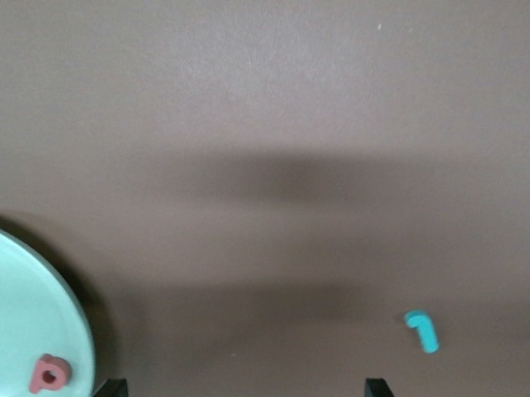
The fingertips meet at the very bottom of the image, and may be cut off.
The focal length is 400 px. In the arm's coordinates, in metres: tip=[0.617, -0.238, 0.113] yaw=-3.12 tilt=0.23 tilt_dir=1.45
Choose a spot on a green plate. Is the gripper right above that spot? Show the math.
Green plate: pixel (0, 294)
Where the gripper would land: (263, 270)
Gap right in the picture ≈ -0.189 m
Gap up in the picture ≈ -0.016 m
Picture right, in the arm's axes = (cos(yaw), sin(yaw)) = (cos(-3.12), sin(-3.12)) = (-1.000, -0.022)
Picture up, in the arm's axes = (-sin(yaw), cos(yaw)) = (0.022, -1.000)
Move = gap right × picture right + gap up × picture up = -0.189 × (-1.000, -0.022) + (-0.016) × (0.022, -1.000) = (0.189, 0.020) m
Target = tip + move = (0.617, -0.238) + (0.189, 0.020) = (0.806, -0.218) m
Length of the move = √(0.189² + 0.020²) = 0.190 m
Lined up (within 0.02 m)? 0.190 ≥ 0.02, so no
